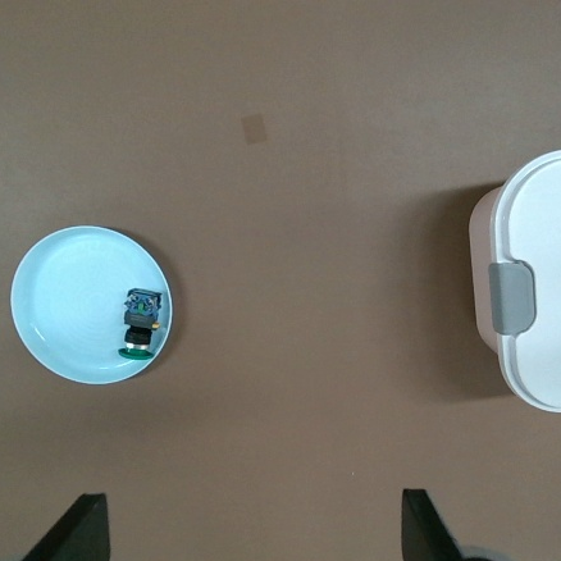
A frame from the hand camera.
> Guess how far the light blue plate at [68, 308] is from the lens. A rough figure will do.
About 0.59 m.
> Does the light blue plate at [68, 308] measure wider than 0.1 m across? (Y/N)
Y
